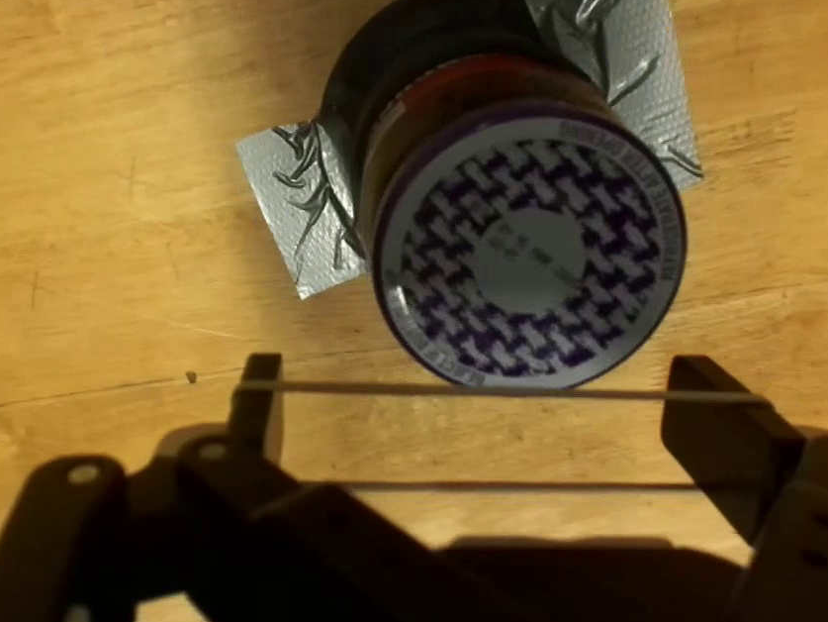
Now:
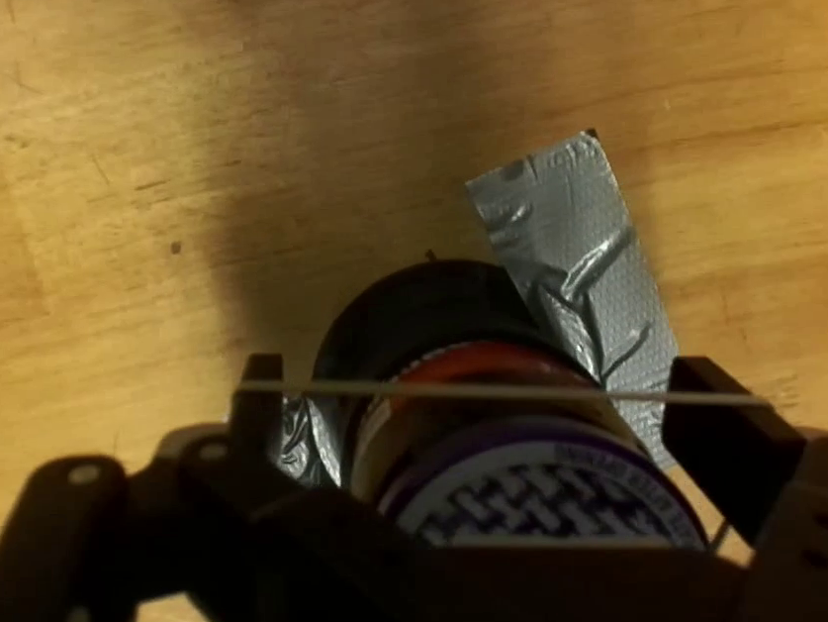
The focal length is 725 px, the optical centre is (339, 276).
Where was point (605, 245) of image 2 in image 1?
out of view
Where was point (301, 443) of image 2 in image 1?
[310, 167]
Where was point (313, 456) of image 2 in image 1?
[321, 180]
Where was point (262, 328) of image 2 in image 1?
[274, 51]
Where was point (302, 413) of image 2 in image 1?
[312, 138]
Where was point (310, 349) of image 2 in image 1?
[320, 75]
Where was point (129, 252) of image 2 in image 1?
out of view
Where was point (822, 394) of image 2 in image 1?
[816, 131]
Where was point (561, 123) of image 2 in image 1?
out of view
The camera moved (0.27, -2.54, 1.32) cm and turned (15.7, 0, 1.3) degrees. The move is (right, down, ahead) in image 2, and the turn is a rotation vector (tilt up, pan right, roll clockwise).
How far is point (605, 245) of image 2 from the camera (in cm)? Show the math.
Match in image 1: out of view, so can't triangulate
Estimated depth ≈ 25.2 cm
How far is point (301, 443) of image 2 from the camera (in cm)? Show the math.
Match in image 1: (310, 167)
Lens distortion: small
Without the rotation = (310, 167) rotated by (-15.7, 0, -1.3) degrees = (310, 368)
Disparity in y = 368 − 443 = -75 px
Pixels from centre = 368 − 276 = 92 px
Depth = (focal length × move down − pixels from centre × move ahead) / disparity = (725 × (-2.54) − 92 × 1.32) / (-75) = (-1841.5 − 121.44) / (-75) = -1962.94 / (-75) = 26.2 cm
